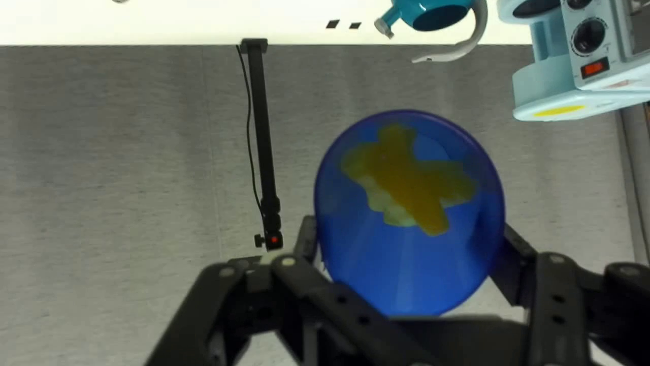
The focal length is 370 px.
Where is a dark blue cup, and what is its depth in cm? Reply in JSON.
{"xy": [400, 275], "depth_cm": 15.0}
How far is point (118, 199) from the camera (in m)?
0.95
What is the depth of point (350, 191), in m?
0.15
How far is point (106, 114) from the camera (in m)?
0.97
